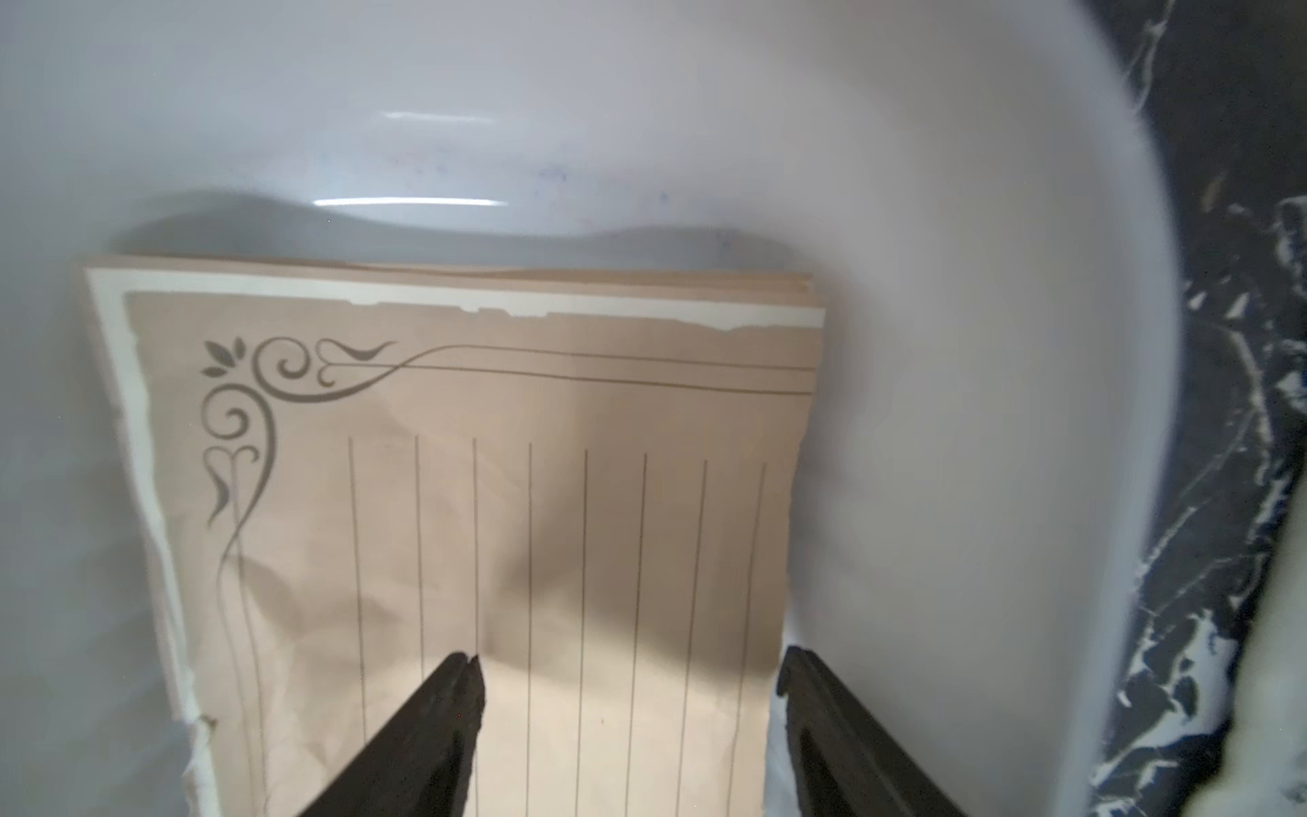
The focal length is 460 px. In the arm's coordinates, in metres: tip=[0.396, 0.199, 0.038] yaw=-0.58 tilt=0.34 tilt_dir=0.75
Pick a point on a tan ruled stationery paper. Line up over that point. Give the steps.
Tan ruled stationery paper: pixel (508, 453)
Going straight down, the gripper lands at: (634, 650)
Error right in the picture ≈ -0.027 m
Error up in the picture ≈ 0.042 m
Picture right, in the arm's axes = (cos(yaw), sin(yaw)) = (cos(-0.58), sin(-0.58)) = (0.836, -0.548)
Picture up, in the arm's axes = (-sin(yaw), cos(yaw)) = (0.548, 0.836)
Move = error right * picture right + error up * picture up = -0.027 * (0.836, -0.548) + 0.042 * (0.548, 0.836) = (0.000, 0.050) m
Goal = tip + move = (0.396, 0.199) + (0.000, 0.050) = (0.396, 0.249) m
Distance to move = sqrt(0.000^2 + 0.050^2) = 0.050 m
Lined up already (within 0.02 m)? 0.050 >= 0.02, so no
